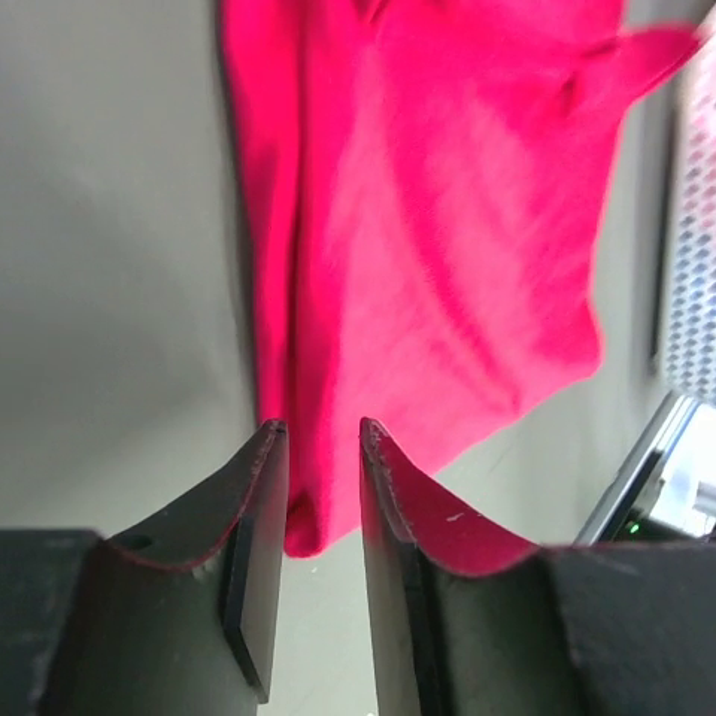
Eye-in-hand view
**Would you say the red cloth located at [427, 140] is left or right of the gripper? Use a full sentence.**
To reach the red cloth located at [427, 140], the hand has to go right.

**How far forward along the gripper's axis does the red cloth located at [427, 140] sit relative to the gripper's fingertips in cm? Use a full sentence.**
Along where the gripper points, the separation between its tips and the red cloth located at [427, 140] is 8.9 cm.

